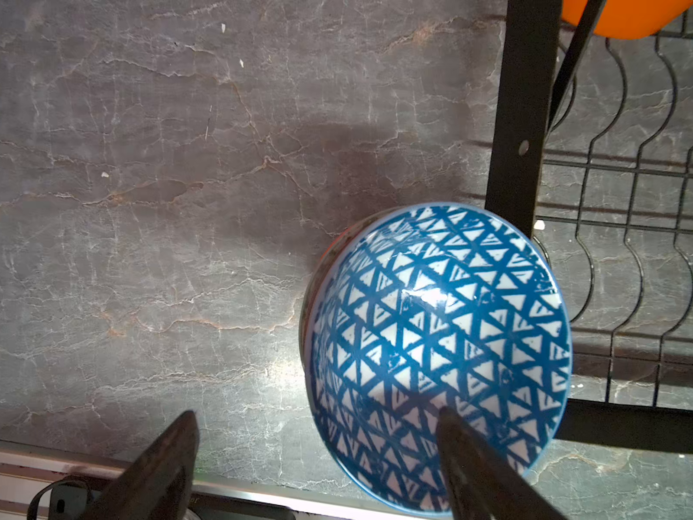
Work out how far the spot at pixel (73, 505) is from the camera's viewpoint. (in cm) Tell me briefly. The camera is 21.4 centimeters from the spot at pixel (73, 505).
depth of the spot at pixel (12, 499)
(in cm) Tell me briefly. It's 21.7 centimeters away.
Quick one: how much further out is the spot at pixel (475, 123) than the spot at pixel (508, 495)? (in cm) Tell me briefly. By about 17.4 centimeters.
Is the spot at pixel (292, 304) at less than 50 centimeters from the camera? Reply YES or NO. YES
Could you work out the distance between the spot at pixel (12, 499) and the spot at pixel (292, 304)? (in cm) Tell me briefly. ~28.1 centimeters
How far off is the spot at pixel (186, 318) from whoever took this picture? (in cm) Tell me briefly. Depth: 22.5 centimeters.
